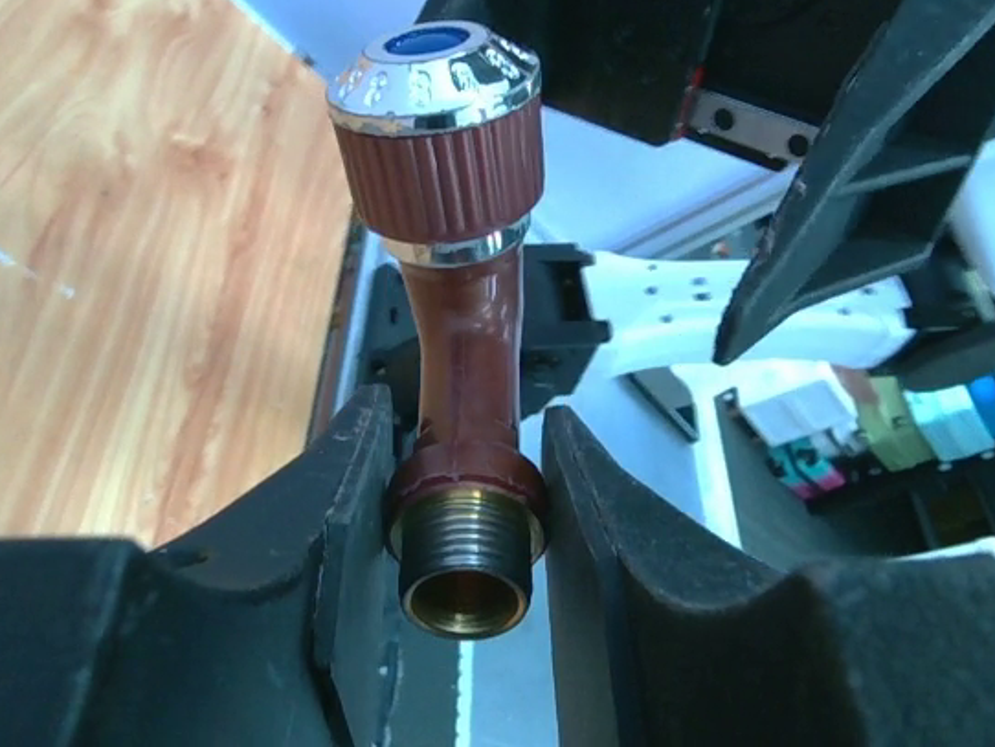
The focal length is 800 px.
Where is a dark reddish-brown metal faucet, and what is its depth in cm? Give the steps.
Position in the image: (436, 96)
Endpoints: (431, 22), (460, 637)
Span in the image = √((460 - 431)² + (637 - 22)²) = 616 px
Actual span ≈ 10.4 cm
Distance = focal length · actual span / span in the image = 800 · 10.4 / 616 = 13.5 cm
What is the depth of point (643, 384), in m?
0.84
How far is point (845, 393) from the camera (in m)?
3.62
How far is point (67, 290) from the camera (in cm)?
36.4
